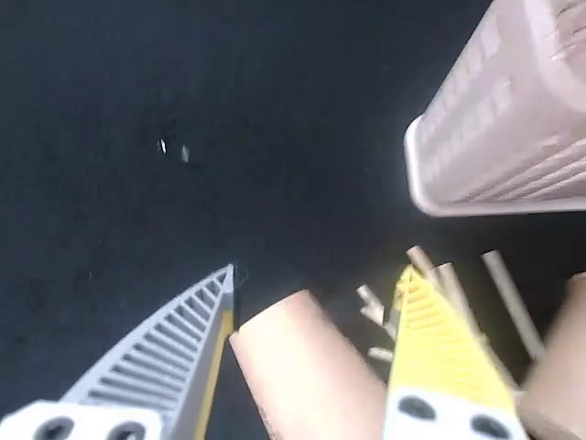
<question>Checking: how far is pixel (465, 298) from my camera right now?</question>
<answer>roughly 25.3cm</answer>
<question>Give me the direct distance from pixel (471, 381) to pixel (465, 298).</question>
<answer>roughly 18.4cm</answer>
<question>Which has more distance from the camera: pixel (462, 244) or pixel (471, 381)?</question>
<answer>pixel (462, 244)</answer>
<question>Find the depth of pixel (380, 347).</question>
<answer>roughly 24.8cm</answer>
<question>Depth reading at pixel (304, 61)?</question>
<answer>roughly 29.2cm</answer>
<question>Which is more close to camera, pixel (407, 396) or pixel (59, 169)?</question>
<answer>pixel (407, 396)</answer>
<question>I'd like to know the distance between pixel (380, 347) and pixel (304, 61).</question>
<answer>roughly 19.6cm</answer>
